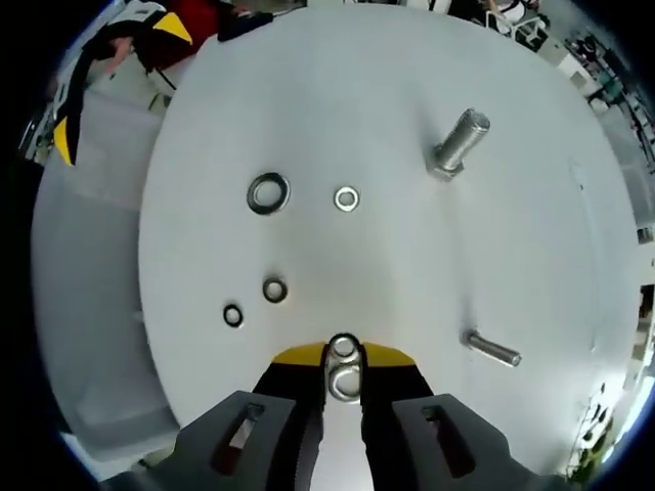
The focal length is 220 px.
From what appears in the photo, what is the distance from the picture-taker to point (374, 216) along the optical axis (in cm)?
15.5

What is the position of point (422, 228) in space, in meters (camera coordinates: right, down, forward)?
(0.064, -0.016, 0.152)

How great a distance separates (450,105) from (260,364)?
301 mm

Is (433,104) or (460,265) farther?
(433,104)

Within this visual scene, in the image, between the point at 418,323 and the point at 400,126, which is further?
the point at 400,126

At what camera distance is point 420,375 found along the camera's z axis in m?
0.073

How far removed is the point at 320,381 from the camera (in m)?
0.072

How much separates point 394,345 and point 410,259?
0.063 m

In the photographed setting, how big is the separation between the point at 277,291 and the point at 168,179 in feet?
0.567

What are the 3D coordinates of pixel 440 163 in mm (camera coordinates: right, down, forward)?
(80, -67, 143)

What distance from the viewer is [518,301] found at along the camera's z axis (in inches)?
5.47

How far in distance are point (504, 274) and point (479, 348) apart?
68 mm

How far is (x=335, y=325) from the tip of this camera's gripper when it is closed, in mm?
22

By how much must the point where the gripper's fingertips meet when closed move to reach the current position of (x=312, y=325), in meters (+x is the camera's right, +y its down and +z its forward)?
(-0.020, -0.008, 0.021)

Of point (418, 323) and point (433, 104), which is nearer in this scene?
point (418, 323)

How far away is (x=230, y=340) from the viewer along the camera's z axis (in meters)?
0.147

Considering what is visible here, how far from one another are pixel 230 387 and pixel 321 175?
192 millimetres

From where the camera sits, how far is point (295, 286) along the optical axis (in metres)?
0.151

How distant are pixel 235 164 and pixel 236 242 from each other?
0.236ft

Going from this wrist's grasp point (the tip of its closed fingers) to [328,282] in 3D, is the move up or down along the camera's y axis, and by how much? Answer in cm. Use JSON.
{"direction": "up", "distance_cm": 3.9}

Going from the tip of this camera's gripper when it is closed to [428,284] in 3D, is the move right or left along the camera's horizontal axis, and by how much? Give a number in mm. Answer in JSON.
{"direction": "right", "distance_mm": 63}

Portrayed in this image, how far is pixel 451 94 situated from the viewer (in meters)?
0.170

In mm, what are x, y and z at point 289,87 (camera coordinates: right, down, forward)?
(-49, -171, 178)

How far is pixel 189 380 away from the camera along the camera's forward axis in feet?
0.468

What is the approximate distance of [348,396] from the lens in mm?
137
